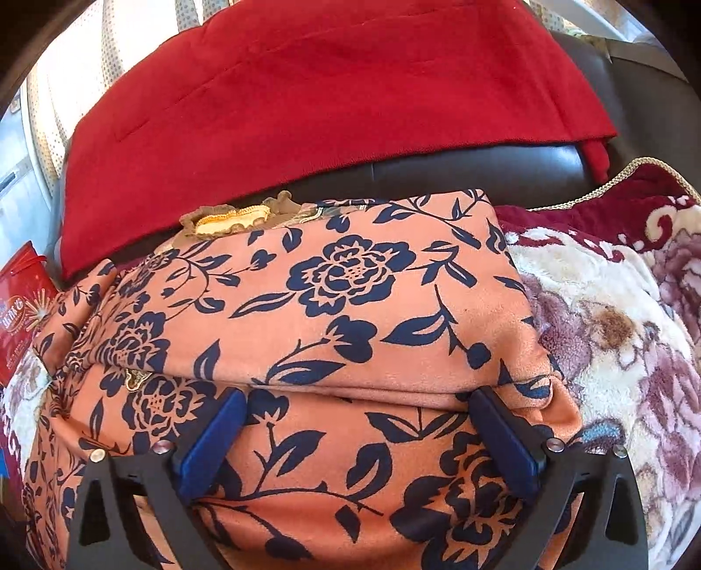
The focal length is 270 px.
I want to know how far point (200, 437) is from the camera. 6.8 centimetres
Can you tell how far point (316, 439) is from the camera? 9.8 centimetres
Determine whether point (250, 509) or point (428, 238) is closer to the camera. Point (250, 509)
Which lies at a shorter distance from the camera: point (313, 89) or point (270, 523)? Point (270, 523)
Are the camera and point (329, 99) separated by more than 60 centimetres? Yes or no? No
what is distance between point (250, 509) and point (313, 89) 40.5 centimetres
